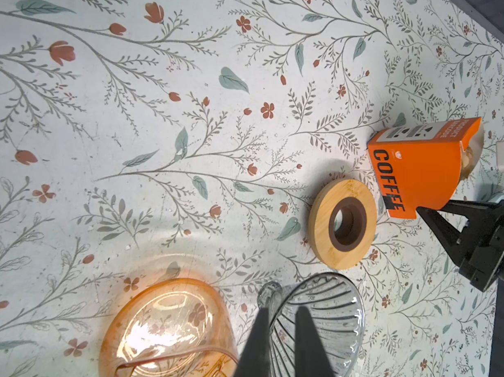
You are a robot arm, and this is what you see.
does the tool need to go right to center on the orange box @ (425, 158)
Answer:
yes
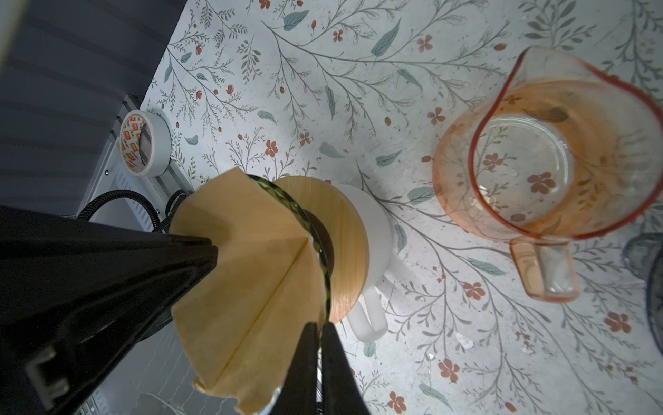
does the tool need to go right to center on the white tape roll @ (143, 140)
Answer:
no
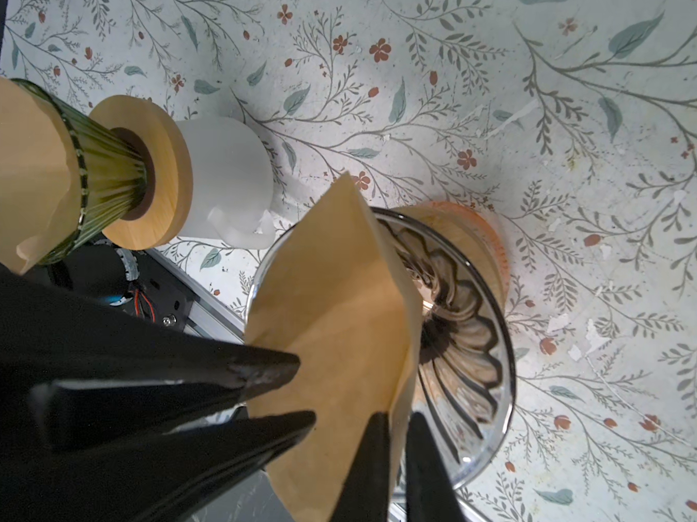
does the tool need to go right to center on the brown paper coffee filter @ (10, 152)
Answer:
no
